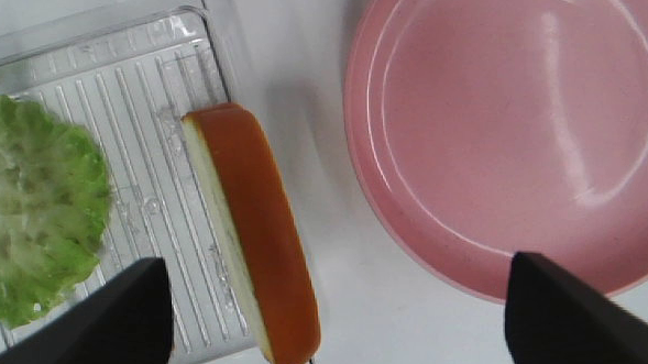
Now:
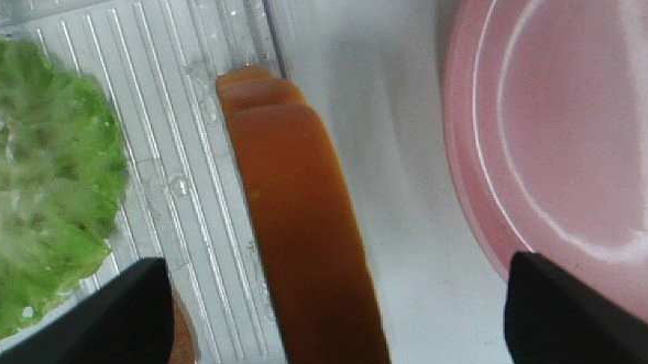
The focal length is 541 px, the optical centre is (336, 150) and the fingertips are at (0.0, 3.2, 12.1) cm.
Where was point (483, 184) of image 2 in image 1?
[381, 181]
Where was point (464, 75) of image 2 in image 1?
[360, 98]
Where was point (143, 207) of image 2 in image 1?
[124, 225]
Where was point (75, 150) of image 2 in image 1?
[70, 181]
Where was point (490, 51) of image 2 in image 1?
[376, 82]
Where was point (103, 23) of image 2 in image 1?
[92, 85]
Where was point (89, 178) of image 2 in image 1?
[82, 203]
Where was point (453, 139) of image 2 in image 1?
[354, 147]
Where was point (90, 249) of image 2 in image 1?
[83, 260]
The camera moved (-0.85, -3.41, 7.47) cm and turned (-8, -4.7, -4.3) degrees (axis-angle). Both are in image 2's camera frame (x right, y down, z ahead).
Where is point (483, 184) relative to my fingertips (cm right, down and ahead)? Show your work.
In image 1: (381, 181)
Lens distortion: small
Without the rotation = (381, 181) rotated by (8, 4.7, 4.3) degrees = (427, 110)
Disparity in y = 110 − 184 = -74 px
Pixels from centre = 110 − 150 = -40 px
Depth = (focal length × move down − pixels from centre × move ahead) / disparity = (541 × (-3.41) − (-40) × 7.47) / (-74) = (-1844.81 − (-298.8)) / (-74) = -1546.01 / (-74) = 20.9 cm
Right of the camera = (x − centre x) × depth / focal length = (483 − 336) × 20.9 / 541 = 5.7 cm
Down from the camera = (y − centre y) × depth / focal length = (184 − 150) × 20.9 / 541 = 1.3 cm
From the fingertips = (right, down, depth) − fingertips = (5.7, 1.3, 20.9) − (0.0, 3.2, 12.1) = (5.7, -1.9, 8.8) cm
Would closing now pinch that exact spot? no
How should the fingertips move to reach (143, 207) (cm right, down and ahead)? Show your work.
In image 1: (124, 225)
Lens distortion: small
Without the rotation = (124, 225) rotated by (8, 4.7, 4.3) degrees = (173, 134)
Disparity in y = 134 − 207 = -73 px
Pixels from centre = 134 − 150 = -16 px
Depth = (focal length × move down − pixels from centre × move ahead) / disparity = (541 × (-3.41) − (-16) × 7.47) / (-73) = (-1844.81 − (-119.52)) / (-73) = -1725.29 / (-73) = 23.6 cm
Right of the camera = (x − centre x) × depth / focal length = (143 − 336) × 23.6 / 541 = -8.4 cm
Down from the camera = (y − centre y) × depth / focal length = (207 − 150) × 23.6 / 541 = 2.5 cm
From the fingertips = (right, down, depth) − fingertips = (-8.4, 2.5, 23.6) − (0.0, 3.2, 12.1) = (-8.4, -0.7, 11.5) cm
Would closing now pinch that exact spot? no
